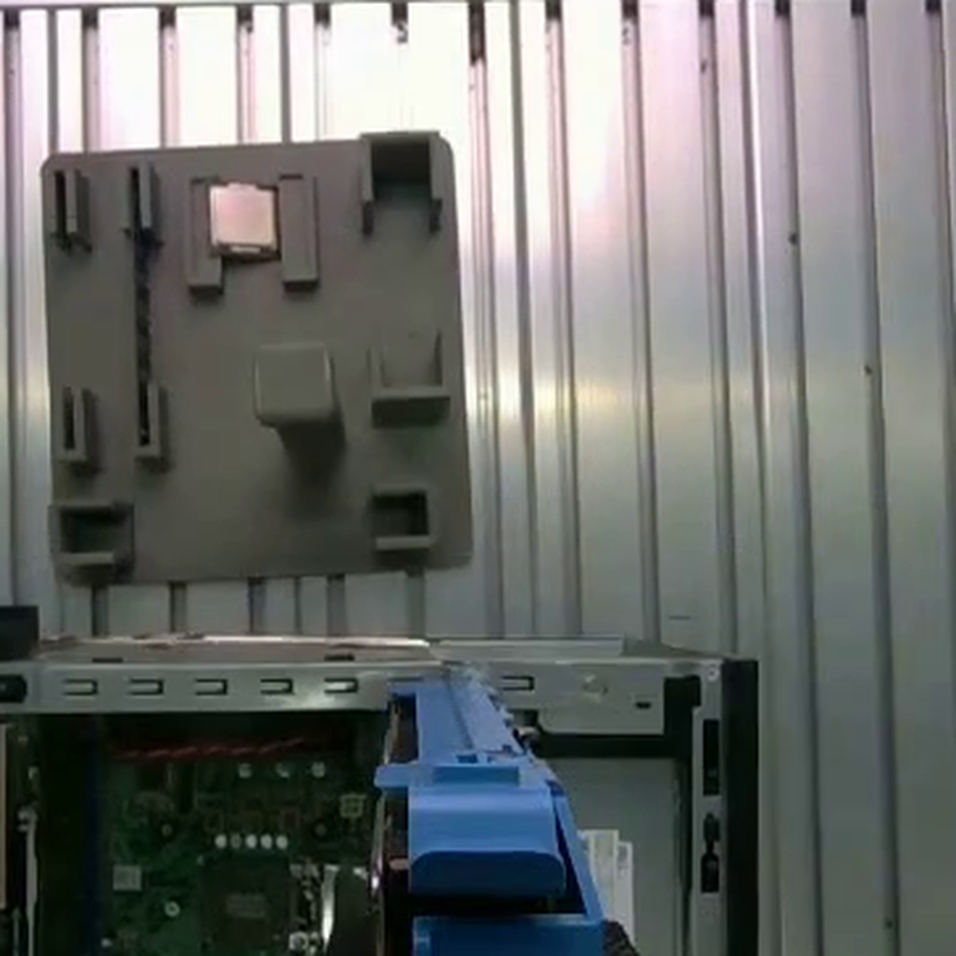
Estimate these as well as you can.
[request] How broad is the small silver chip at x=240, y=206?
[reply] 3.2 centimeters
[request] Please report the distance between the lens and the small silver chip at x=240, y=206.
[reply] 51.6 centimeters
